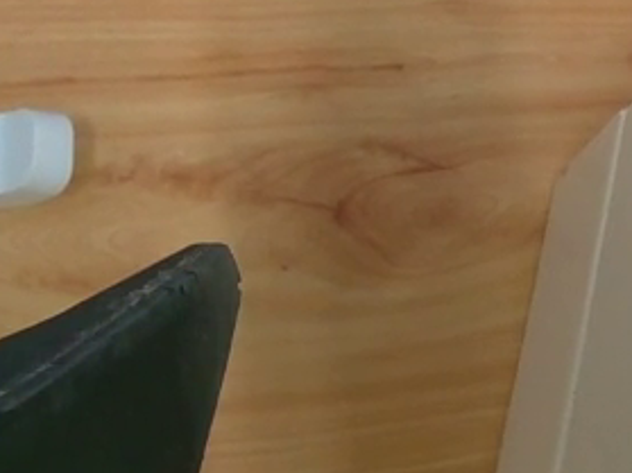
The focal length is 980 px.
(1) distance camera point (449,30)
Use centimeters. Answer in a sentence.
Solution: From the lens, point (449,30) is about 39.8 centimeters away.
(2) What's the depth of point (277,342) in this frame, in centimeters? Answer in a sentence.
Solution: From where the picture was taken, point (277,342) is about 36.7 centimeters away.
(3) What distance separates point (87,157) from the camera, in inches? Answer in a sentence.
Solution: From where the picture was taken, point (87,157) is about 14.9 inches away.
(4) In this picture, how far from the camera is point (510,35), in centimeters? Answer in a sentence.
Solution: Point (510,35) lies at roughly 40.0 centimeters from the camera.
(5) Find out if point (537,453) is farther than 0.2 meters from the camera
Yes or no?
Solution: Yes.
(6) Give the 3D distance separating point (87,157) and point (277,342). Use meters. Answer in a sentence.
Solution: The 3D distance between point (87,157) and point (277,342) comes to 0.097 meters.
